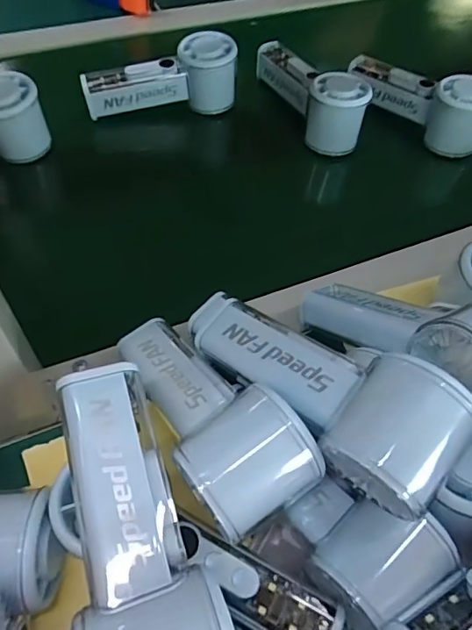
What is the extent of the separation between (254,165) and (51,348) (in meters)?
0.31

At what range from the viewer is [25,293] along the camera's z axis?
536 millimetres

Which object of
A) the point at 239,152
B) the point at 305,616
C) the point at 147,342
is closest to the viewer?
the point at 305,616

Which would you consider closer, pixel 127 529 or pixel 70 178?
pixel 127 529

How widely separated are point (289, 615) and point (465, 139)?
0.46 m

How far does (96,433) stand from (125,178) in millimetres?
389

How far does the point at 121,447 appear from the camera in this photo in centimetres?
22.5

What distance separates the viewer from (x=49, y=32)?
602mm

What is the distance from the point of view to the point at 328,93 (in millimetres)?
461

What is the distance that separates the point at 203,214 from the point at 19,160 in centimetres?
20.6

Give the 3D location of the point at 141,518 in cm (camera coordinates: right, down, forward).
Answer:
(-4.0, 8.7, 21.3)

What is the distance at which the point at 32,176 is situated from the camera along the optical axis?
1.639ft

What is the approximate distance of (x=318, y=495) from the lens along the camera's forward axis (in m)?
0.27

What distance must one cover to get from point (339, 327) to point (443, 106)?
0.980 feet

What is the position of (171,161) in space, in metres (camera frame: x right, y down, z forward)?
(-0.072, -0.172, 0.561)

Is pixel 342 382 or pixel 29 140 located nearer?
pixel 342 382

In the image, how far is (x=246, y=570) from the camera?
0.787ft

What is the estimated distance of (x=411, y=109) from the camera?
513 mm

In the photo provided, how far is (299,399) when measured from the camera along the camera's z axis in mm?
255

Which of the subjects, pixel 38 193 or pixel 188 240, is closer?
pixel 38 193

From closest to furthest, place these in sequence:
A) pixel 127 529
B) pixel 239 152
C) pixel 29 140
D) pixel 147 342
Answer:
1. pixel 127 529
2. pixel 147 342
3. pixel 29 140
4. pixel 239 152

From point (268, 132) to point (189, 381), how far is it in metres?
0.37

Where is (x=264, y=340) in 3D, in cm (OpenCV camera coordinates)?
(1.6, 1.5, 28.0)
